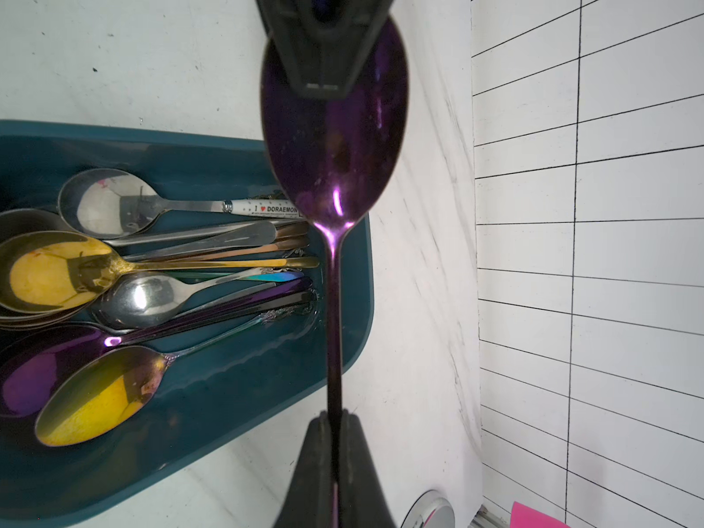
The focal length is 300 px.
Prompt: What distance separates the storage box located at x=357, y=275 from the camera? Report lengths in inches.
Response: Its depth is about 10.2 in.

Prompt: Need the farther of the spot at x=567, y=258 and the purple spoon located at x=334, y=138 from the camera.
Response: The spot at x=567, y=258 is deeper.

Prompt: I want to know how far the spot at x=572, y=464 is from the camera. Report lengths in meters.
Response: The depth is 0.523 m.

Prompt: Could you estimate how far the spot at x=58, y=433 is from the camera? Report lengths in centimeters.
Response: It's roughly 13.9 cm from the lens.

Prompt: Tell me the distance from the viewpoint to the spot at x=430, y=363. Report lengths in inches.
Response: 17.9 in or so.

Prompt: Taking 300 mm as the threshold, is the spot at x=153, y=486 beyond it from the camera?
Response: No.

